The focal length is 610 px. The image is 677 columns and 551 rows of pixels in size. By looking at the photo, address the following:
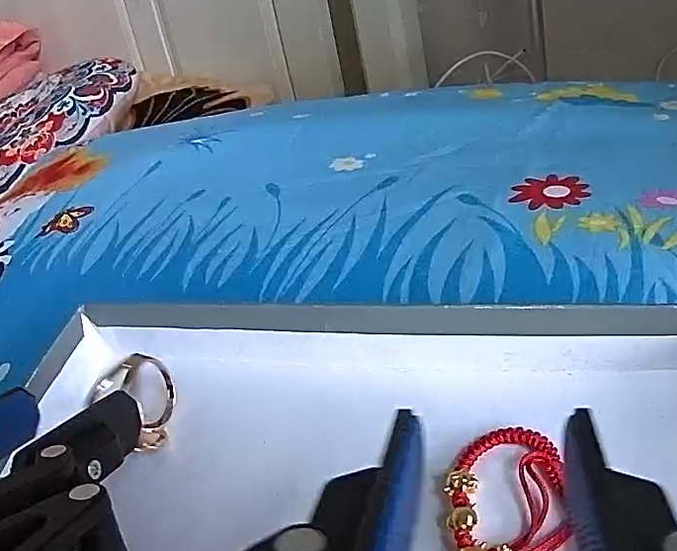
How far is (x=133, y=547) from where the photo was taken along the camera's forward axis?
0.660 ft

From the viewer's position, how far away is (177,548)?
0.197m

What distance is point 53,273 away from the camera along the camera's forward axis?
36.7 centimetres

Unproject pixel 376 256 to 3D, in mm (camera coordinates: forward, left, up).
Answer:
(296, -18, 9)

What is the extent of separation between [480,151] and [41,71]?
1.115 m

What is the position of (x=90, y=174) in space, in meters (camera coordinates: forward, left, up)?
(0.454, 0.201, 0.078)

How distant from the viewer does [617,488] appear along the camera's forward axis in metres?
0.078

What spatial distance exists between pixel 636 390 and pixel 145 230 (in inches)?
11.92

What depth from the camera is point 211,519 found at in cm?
20.2

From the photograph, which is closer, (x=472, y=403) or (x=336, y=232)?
(x=472, y=403)

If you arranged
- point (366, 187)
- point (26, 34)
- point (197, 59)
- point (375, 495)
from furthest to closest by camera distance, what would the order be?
point (26, 34)
point (197, 59)
point (366, 187)
point (375, 495)

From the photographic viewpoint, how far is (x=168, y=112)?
0.814 meters

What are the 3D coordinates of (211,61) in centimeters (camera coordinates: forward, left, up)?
(92.5, 21.7, 33.5)

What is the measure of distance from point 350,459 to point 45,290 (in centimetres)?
24.9

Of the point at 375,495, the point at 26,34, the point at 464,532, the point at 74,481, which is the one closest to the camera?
the point at 375,495

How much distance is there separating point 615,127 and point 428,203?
13.0cm

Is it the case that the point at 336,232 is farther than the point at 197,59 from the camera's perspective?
No

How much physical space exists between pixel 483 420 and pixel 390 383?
3.8cm

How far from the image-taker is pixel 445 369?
0.715 ft

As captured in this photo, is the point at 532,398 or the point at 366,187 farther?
the point at 366,187

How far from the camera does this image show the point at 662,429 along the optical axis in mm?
177

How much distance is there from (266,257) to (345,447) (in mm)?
136

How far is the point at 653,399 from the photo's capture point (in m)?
0.186
